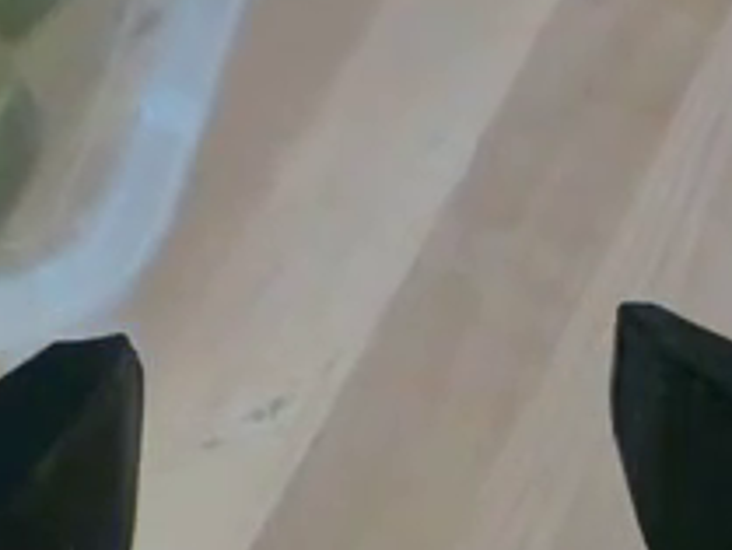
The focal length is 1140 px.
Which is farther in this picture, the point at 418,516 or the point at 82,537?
the point at 418,516

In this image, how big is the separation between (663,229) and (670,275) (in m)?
0.014

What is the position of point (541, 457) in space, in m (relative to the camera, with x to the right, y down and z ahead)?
(0.048, 0.050, 0.331)

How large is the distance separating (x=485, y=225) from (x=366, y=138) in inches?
1.73

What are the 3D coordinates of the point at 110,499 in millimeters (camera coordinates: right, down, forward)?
(-21, 18, 93)

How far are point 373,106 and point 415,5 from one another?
0.120 feet

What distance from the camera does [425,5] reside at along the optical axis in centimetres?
35.3

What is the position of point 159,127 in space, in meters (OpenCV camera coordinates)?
(-0.034, -0.024, 0.184)

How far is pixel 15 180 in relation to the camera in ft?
1.086

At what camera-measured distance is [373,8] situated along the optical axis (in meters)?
0.352

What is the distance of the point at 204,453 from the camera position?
32.2 cm

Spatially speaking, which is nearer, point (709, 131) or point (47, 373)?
point (47, 373)

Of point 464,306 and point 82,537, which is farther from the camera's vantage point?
point 464,306

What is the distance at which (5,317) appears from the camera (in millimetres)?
177

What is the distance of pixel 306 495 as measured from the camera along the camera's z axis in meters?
0.323

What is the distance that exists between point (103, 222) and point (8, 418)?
0.101 m

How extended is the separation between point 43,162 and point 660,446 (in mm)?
268

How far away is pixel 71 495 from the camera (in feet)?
0.268

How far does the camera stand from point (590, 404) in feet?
1.099

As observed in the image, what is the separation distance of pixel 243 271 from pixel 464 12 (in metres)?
0.107

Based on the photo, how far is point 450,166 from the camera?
0.344 m
